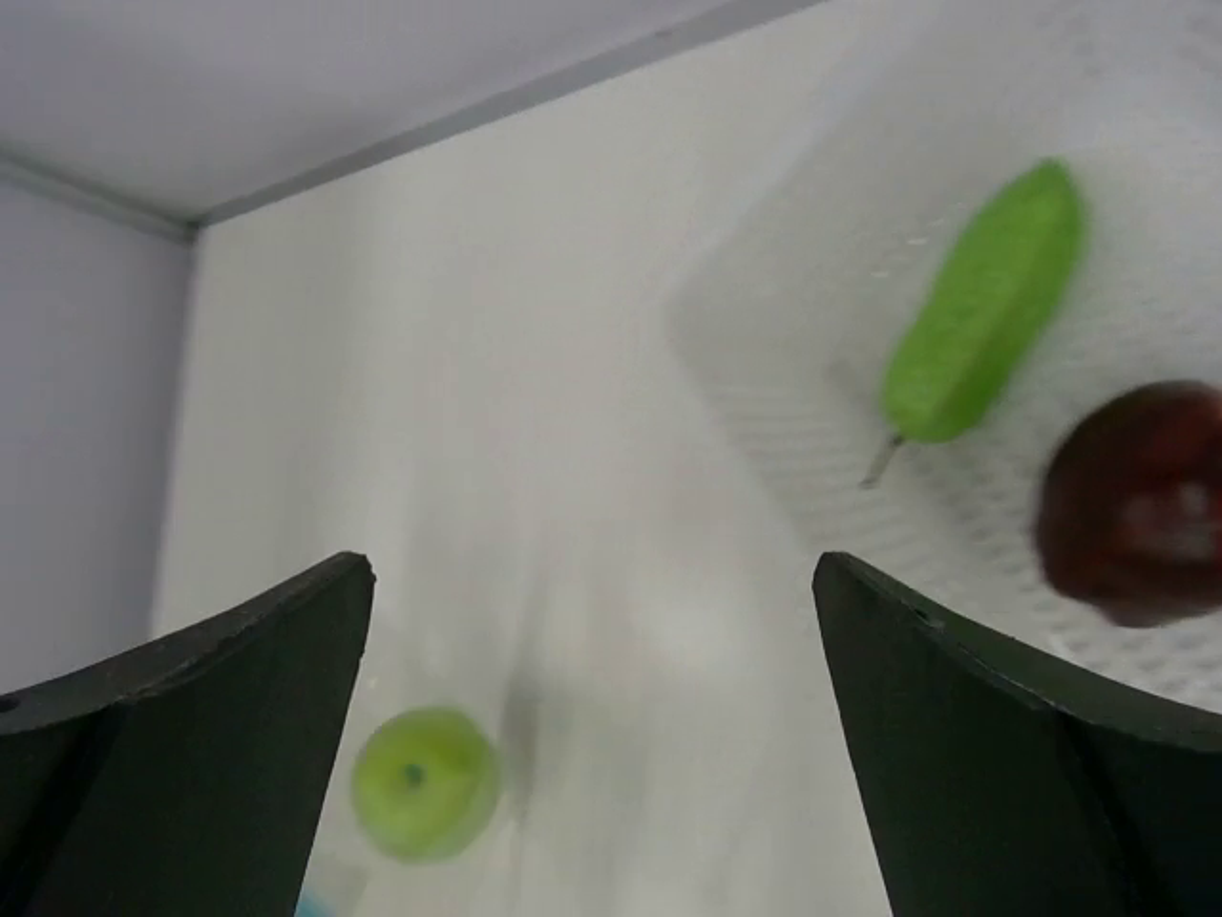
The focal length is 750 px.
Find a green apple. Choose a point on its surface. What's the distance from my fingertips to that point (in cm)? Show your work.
Where the fingertips would meet: at (592, 566), depth ≈ 14.9 cm
Green apple: at (426, 774), depth ≈ 38.7 cm
Forward = object depth - fingertip depth = 38.7 - 14.9 = 23.8 cm
Right of the fingertips ≈ -9.2 cm
Down from the fingertips ≈ 14.1 cm
Total distance = √(forward² + right² + down²) = √(23.8² + (-9.2)² + 14.1²) = 29.2 cm
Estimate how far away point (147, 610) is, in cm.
79.6
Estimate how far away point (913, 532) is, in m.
0.35
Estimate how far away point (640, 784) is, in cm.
41.3
